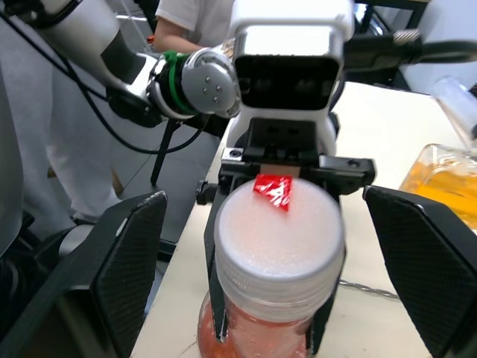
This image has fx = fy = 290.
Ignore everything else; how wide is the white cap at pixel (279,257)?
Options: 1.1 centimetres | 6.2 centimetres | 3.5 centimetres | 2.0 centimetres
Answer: 3.5 centimetres
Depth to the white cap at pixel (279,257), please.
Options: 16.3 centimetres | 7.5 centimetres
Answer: 7.5 centimetres
